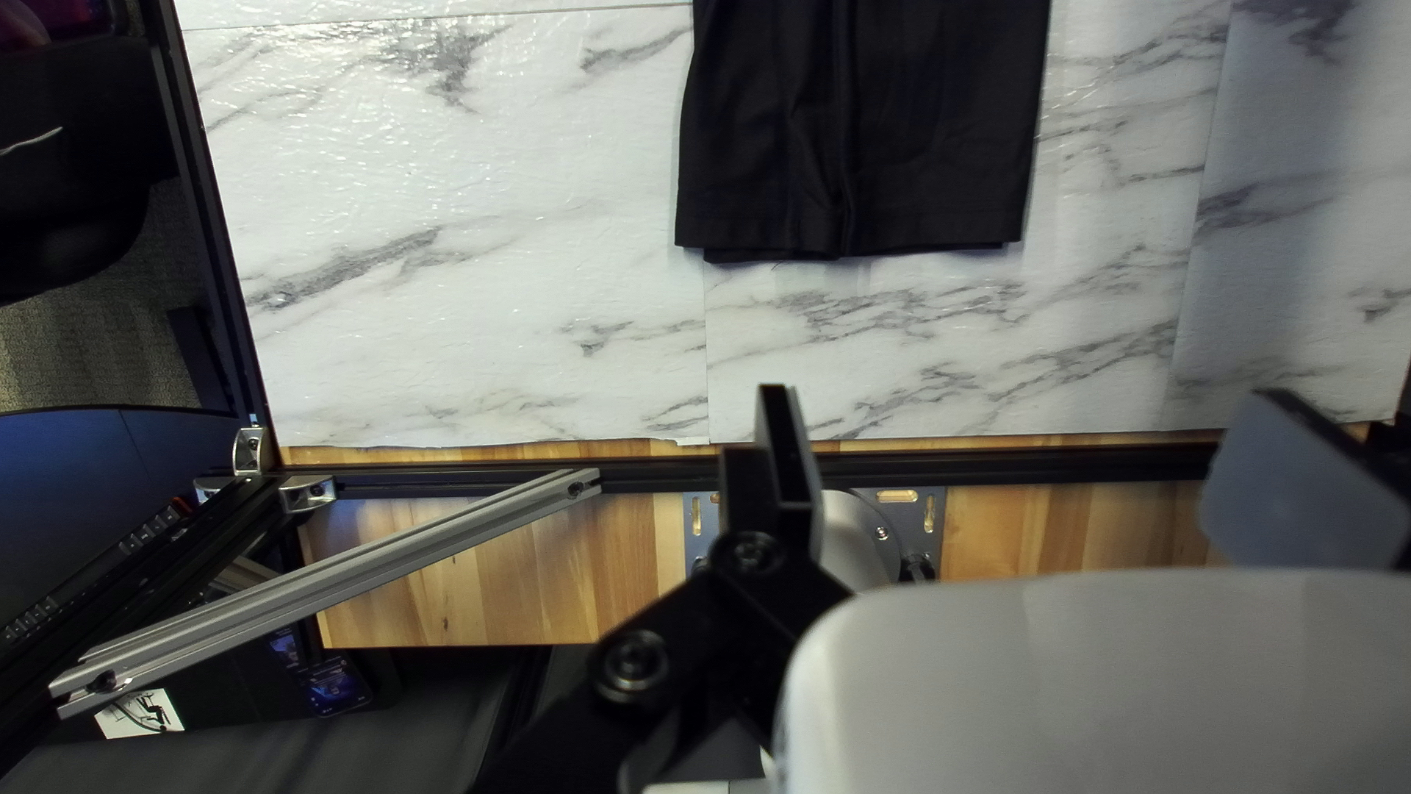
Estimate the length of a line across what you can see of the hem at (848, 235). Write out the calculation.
Physical span ≈ 21.0 cm
Endpoints: (675, 238), (1021, 234)
Span in pixels = sqrt((1021 - 675)^2 + (238 - 234)^2) = 346 px
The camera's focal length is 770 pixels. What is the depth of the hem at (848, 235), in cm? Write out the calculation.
Depth = focal length * physical span / span in pixels = 770 * 21.0 / 346 = 46.7 cm
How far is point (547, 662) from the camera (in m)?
1.13
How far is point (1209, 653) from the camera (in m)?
0.07
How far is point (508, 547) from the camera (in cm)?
58.1
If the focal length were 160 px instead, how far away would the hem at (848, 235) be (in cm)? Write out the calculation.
Depth = focal length * physical span / span in pixels = 160 * 21.0 / 346 = 9.7 cm
